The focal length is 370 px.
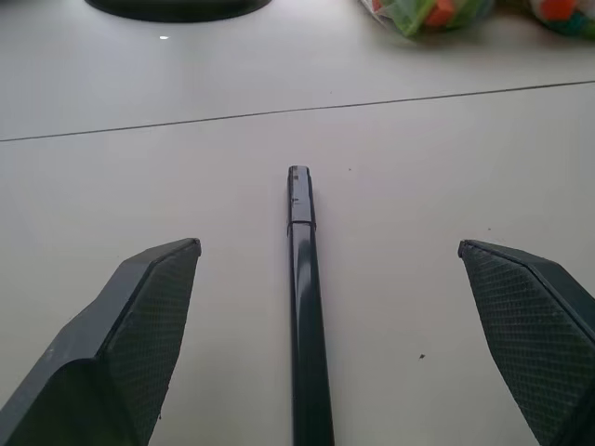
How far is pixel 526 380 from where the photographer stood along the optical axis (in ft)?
0.24

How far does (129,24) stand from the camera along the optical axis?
0.29 meters

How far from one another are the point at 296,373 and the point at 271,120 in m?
0.14

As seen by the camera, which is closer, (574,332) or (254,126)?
(574,332)

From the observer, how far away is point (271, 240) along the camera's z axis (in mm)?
141

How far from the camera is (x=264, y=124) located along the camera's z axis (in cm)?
19.7

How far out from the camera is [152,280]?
0.07 metres

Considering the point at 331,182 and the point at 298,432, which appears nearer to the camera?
the point at 298,432

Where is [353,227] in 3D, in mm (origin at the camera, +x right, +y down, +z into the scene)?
(23, 1, 149)

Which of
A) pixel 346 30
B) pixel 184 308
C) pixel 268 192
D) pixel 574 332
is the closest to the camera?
pixel 574 332

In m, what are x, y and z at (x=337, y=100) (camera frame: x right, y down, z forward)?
(0.024, -0.075, 0.221)

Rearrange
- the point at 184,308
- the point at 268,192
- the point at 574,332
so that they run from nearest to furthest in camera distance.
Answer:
the point at 574,332 < the point at 184,308 < the point at 268,192

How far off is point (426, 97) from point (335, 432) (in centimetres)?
20.4

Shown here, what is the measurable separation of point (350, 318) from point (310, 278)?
0.02 meters

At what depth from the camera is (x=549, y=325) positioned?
66 mm

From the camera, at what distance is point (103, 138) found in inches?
7.04

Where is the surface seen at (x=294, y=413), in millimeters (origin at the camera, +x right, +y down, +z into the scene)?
(-1, 51, 99)

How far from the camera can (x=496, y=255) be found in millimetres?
86

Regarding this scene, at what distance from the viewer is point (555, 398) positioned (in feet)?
0.21

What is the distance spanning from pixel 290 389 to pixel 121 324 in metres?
0.06

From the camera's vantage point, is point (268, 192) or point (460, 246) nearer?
point (460, 246)

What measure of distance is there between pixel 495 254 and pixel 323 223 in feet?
0.24

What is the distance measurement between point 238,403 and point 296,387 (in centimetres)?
1.6
